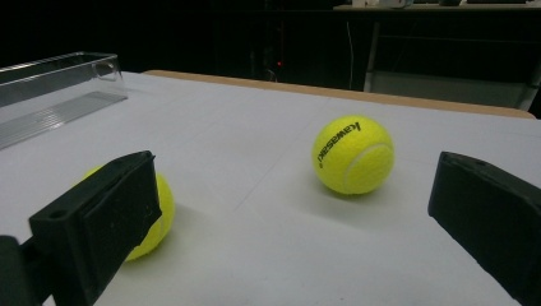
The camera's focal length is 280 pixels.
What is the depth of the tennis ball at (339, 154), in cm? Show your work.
Actual size ≈ 6.3 cm
Opposite edges: (311, 154), (393, 154)
Size in the image = 393 - 311 = 82 px
Distance = focal length · actual size / size in the image = 280 · 6.3 / 82 = 21.5 cm
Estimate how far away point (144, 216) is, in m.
0.082
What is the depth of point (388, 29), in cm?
139.6
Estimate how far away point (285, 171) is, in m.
0.276
